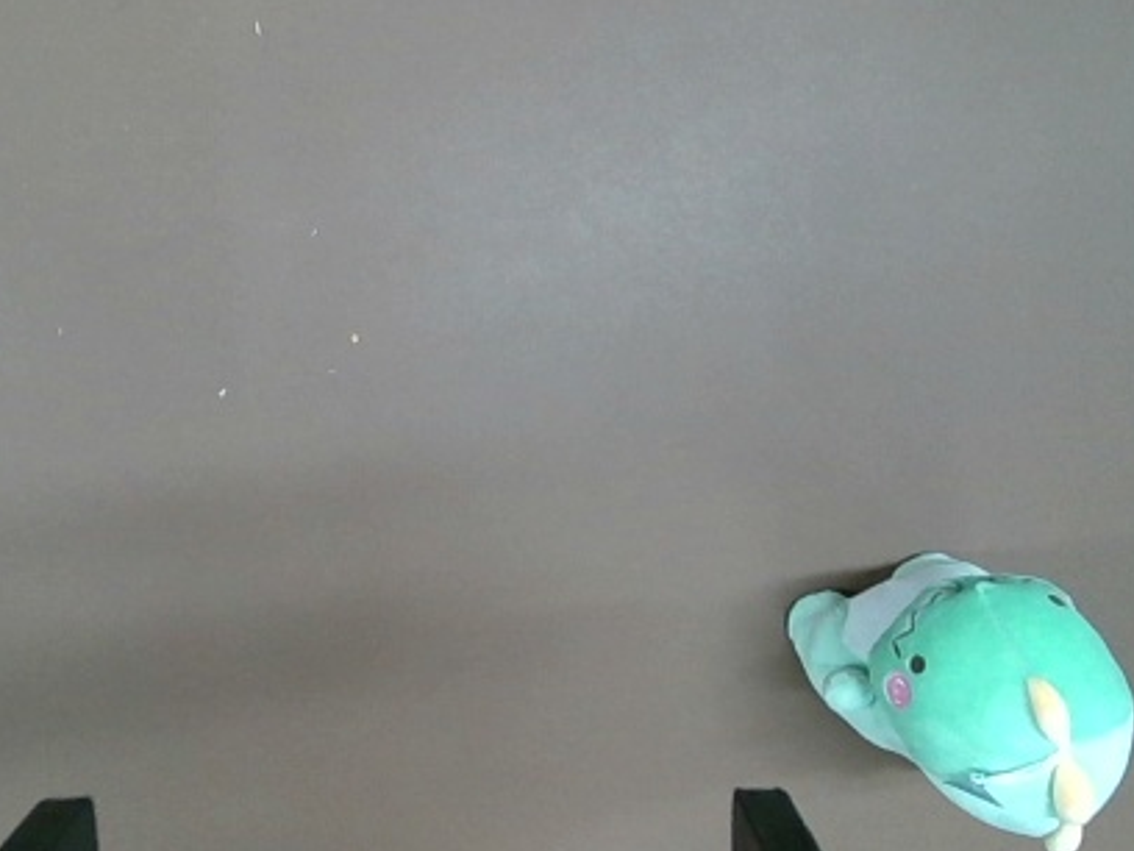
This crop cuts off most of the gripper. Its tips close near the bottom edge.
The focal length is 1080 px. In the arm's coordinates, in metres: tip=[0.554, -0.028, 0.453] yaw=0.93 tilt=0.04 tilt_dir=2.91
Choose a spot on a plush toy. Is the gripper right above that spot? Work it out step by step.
Plush toy: pixel (965, 668)
Where the gripper would land: (473, 463)
Gap right in the image ≈ 0.209 m
Gap up in the image ≈ -0.071 m
Image right, in the arm's axes = (cos(yaw), sin(yaw)) = (cos(0.93), sin(0.93)) = (0.598, 0.802)
Image up, in the arm's axes = (-sin(yaw), cos(yaw)) = (-0.802, 0.598)
Move = gap right × image right + gap up × image up = 0.209 × (0.598, 0.802) + (-0.071) × (-0.802, 0.598) = (0.182, 0.125) m
Target = tip + move = (0.554, -0.028) + (0.182, 0.125) = (0.736, 0.097) m
Length of the move = √(0.182² + 0.125²) = 0.221 m
Lined up (within 0.02 m)? 0.221 ≥ 0.02, so no
